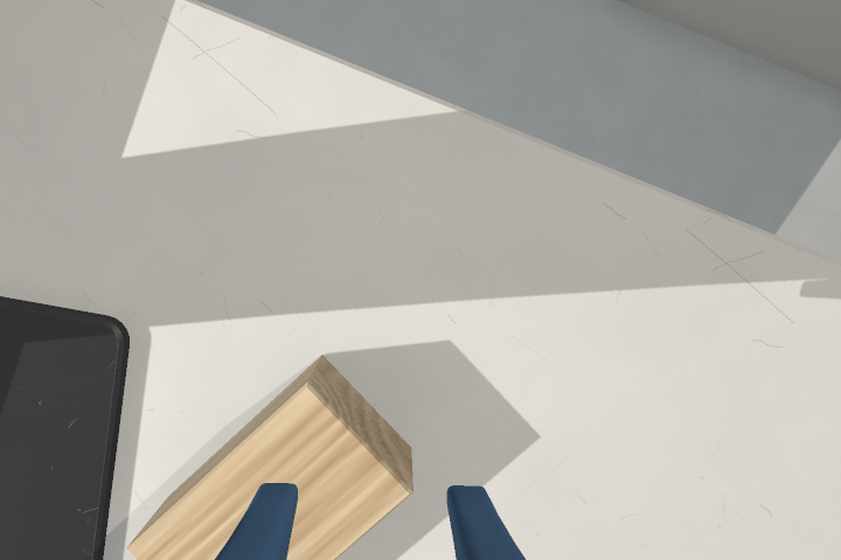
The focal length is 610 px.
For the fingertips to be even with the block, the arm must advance 0.083m.
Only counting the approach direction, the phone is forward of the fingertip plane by 0.118m.
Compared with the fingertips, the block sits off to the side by 0.023m left.
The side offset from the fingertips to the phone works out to 0.135m left.
